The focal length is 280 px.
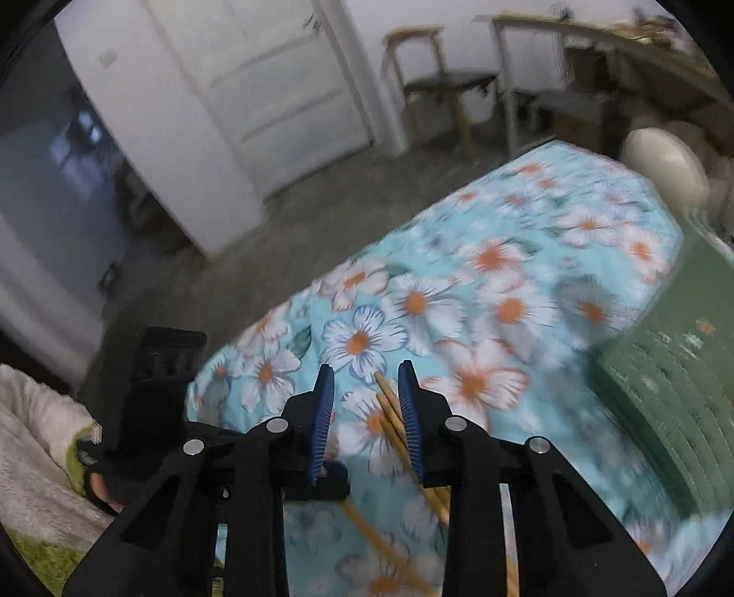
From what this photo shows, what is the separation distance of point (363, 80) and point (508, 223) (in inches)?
59.07

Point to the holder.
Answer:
[675, 404]

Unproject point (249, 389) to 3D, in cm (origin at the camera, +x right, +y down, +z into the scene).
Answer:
(-10.0, 7.5, 22.7)

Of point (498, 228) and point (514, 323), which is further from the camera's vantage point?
point (498, 228)

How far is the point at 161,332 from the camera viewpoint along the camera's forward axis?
133mm

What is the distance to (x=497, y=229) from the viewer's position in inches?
9.11

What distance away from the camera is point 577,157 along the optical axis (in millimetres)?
267

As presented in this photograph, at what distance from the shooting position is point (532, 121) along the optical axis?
116.9 cm

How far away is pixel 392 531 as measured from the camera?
0.130 meters

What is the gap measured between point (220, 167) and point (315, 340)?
1.417 m

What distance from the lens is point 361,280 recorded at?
24.7 cm

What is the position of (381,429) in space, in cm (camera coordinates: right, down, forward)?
(1.2, 8.2, 17.3)

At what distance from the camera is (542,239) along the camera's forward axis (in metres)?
0.207

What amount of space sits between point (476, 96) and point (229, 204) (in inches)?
64.31

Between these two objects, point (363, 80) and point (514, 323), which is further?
point (363, 80)

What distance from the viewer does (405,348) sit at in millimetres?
203

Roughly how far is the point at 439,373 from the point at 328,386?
0.098 m

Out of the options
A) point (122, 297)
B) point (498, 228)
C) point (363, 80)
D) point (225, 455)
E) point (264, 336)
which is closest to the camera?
point (225, 455)
